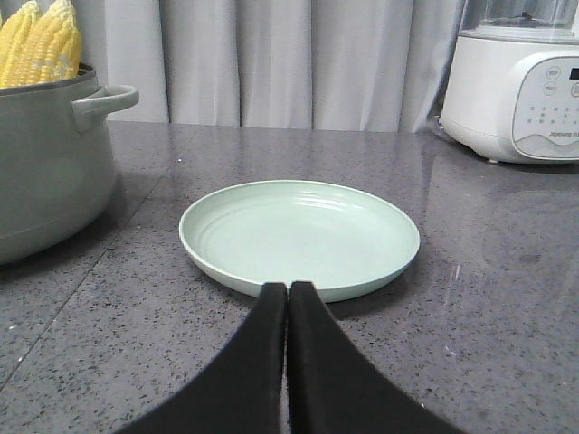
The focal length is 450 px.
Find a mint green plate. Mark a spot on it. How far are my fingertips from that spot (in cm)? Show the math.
Where the fingertips would meet: at (288, 315), depth ~ 12.0 cm
Mint green plate: at (336, 237), depth ~ 40.1 cm
Forward = object depth - fingertip depth = 40.1 - 12.0 = 28.1 cm
Right of the fingertips ~ 4.4 cm
Down from the fingertips ~ 0.0 cm
Distance = sqrt(forward**2 + right**2 + down**2) = sqrt(28.1**2 + 4.4**2 + 0.0**2) = 28.4 cm
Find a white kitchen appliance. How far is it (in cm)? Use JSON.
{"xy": [511, 99], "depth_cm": 57.7}
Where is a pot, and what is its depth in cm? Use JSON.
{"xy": [57, 166], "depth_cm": 33.6}
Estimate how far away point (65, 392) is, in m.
0.24
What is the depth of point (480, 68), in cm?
61.5
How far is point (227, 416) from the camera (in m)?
0.06
